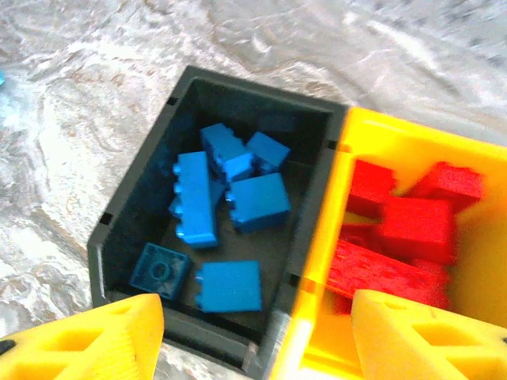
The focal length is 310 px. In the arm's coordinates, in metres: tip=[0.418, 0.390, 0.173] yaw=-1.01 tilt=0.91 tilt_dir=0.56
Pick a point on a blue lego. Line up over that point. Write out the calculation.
Blue lego: pixel (230, 283)
Where the gripper would land: (259, 329)
Gap right in the picture ≈ -0.019 m
Gap up in the picture ≈ 0.027 m
Picture right, in the arm's axes = (cos(yaw), sin(yaw)) = (cos(-1.01), sin(-1.01)) = (0.532, -0.847)
Picture up, in the arm's axes = (-sin(yaw), cos(yaw)) = (0.847, 0.532)
Move = gap right · picture right + gap up · picture up = -0.019 · (0.532, -0.847) + 0.027 · (0.847, 0.532) = (0.013, 0.030) m
New position = tip + move = (0.418, 0.390) + (0.013, 0.030) = (0.431, 0.420) m
Distance to move = √(0.013² + 0.030²) = 0.033 m
Lined up to begin with (within 0.02 m)? 0.033 ≥ 0.02, so no
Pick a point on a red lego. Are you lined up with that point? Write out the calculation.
Red lego: pixel (456, 185)
Where the gripper would land: (259, 329)
Gap right in the picture ≈ 0.130 m
Gap up in the picture ≈ 0.080 m
Picture right, in the arm's axes = (cos(yaw), sin(yaw)) = (cos(-1.01), sin(-1.01)) = (0.532, -0.847)
Picture up, in the arm's axes = (-sin(yaw), cos(yaw)) = (0.847, 0.532)
Move = gap right · picture right + gap up · picture up = 0.130 · (0.532, -0.847) + 0.080 · (0.847, 0.532) = (0.137, -0.068) m
New position = tip + move = (0.418, 0.390) + (0.137, -0.068) = (0.555, 0.322) m
Distance to move = √(0.137² + (-0.068)²) = 0.153 m
Lined up (within 0.02 m)? 0.153 ≥ 0.02, so no
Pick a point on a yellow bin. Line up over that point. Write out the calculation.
Yellow bin: pixel (319, 346)
Where the gripper would land: (259, 329)
Gap right in the picture ≈ 0.042 m
Gap up in the picture ≈ -0.012 m
Picture right, in the arm's axes = (cos(yaw), sin(yaw)) = (cos(-1.01), sin(-1.01)) = (0.532, -0.847)
Picture up, in the arm's axes = (-sin(yaw), cos(yaw)) = (0.847, 0.532)
Move = gap right · picture right + gap up · picture up = 0.042 · (0.532, -0.847) + (-0.012) · (0.847, 0.532) = (0.012, -0.042) m
New position = tip + move = (0.418, 0.390) + (0.012, -0.042) = (0.430, 0.348) m
Distance to move = √(0.012² + (-0.042)²) = 0.044 m
Lined up to begin with (within 0.02 m)? 0.044 ≥ 0.02, so no
